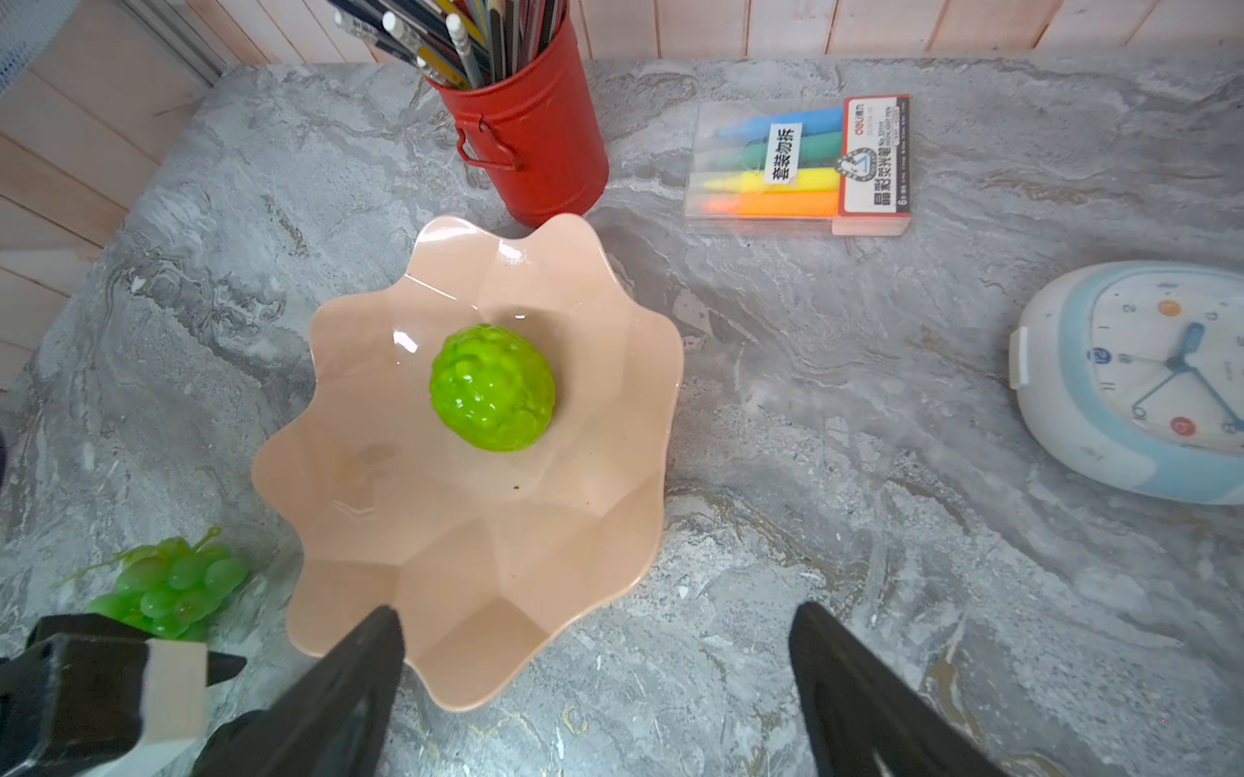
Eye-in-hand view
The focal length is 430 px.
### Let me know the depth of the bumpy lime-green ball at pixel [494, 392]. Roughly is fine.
Around 232 millimetres.

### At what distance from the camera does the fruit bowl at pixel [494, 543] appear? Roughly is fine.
Around 260 millimetres.

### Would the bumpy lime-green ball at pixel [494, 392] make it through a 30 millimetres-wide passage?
No.

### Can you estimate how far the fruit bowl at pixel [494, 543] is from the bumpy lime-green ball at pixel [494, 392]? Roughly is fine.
Around 90 millimetres.

